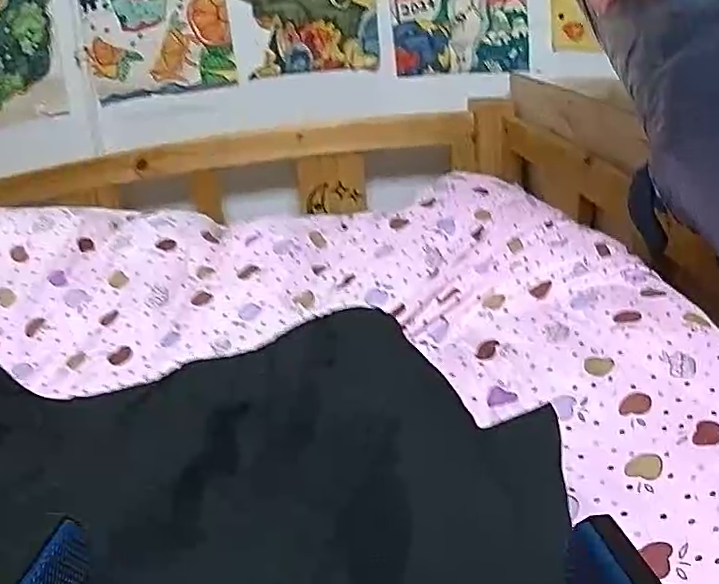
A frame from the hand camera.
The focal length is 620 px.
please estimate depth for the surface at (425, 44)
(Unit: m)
The distance from the camera to the surface at (425, 44) is 0.995 m.
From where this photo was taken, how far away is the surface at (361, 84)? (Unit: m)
The surface at (361, 84) sits 1.020 m from the camera.
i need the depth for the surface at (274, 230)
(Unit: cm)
In camera coordinates, the surface at (274, 230) has a depth of 57.8 cm.
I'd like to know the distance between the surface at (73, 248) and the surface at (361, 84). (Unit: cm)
The direct distance between the surface at (73, 248) and the surface at (361, 84) works out to 63.4 cm.
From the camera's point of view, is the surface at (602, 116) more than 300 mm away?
yep
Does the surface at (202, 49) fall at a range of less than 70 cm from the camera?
nope
